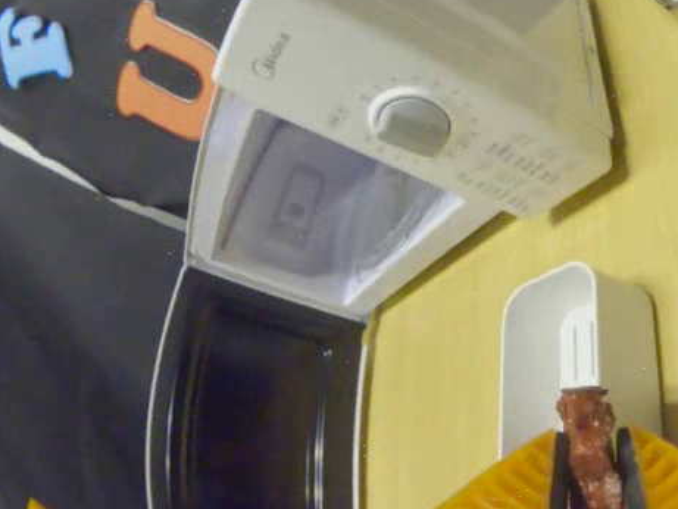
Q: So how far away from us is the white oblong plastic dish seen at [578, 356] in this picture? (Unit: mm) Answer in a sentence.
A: The depth of the white oblong plastic dish seen at [578, 356] is 216 millimetres.
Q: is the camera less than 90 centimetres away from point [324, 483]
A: Yes
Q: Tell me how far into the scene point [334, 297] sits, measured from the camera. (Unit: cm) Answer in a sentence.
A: The camera is separated from point [334, 297] by 57.4 centimetres.
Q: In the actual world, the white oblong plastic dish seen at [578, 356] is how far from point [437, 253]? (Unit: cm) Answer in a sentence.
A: distance from the white oblong plastic dish seen at [578, 356] to point [437, 253] is roughly 24.7 centimetres
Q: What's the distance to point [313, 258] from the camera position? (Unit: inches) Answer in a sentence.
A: Point [313, 258] sits 22.6 inches from the camera.
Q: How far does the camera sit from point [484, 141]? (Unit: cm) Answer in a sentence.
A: In this image, the depth of point [484, 141] is roughly 25.0 centimetres.
